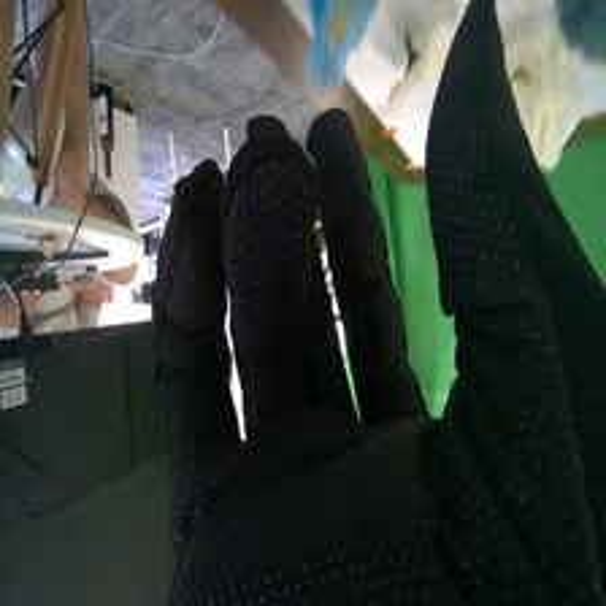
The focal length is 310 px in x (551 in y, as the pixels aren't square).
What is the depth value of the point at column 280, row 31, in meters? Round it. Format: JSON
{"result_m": 0.16}
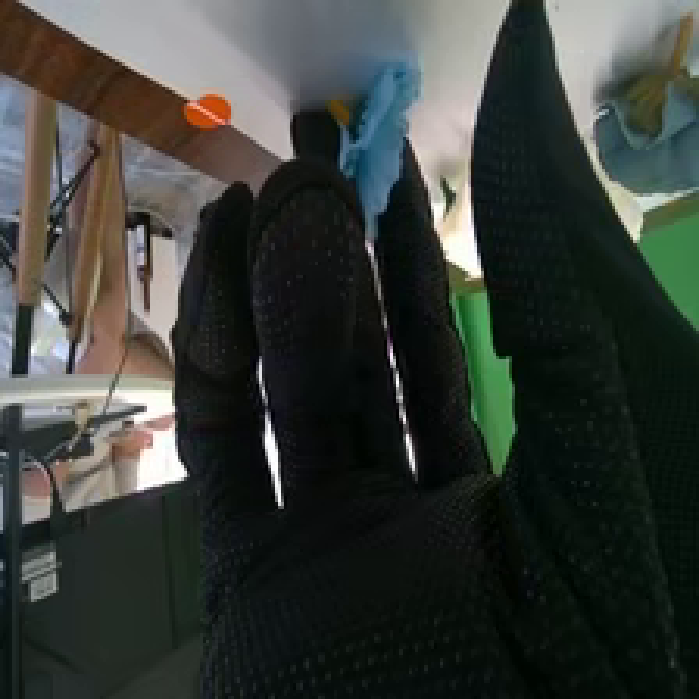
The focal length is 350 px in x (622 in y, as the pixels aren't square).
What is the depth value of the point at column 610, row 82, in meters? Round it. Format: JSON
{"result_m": 0.15}
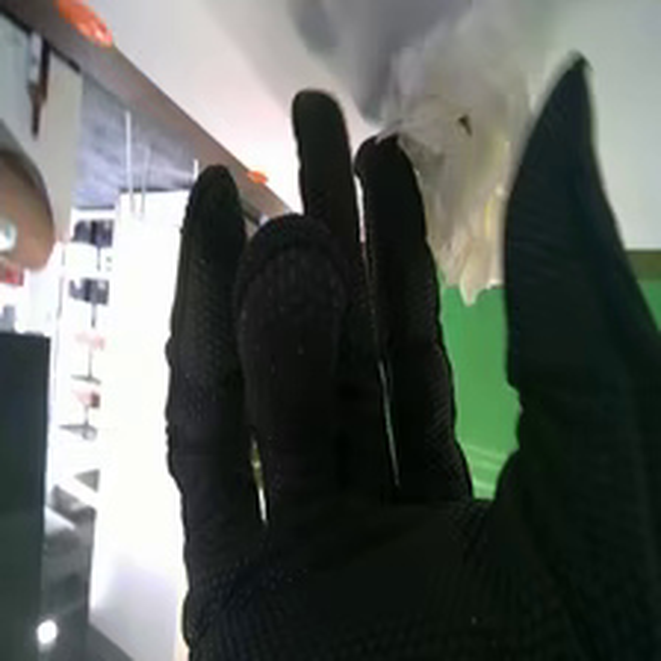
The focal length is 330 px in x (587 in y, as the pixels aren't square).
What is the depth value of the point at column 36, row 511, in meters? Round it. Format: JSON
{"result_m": 0.58}
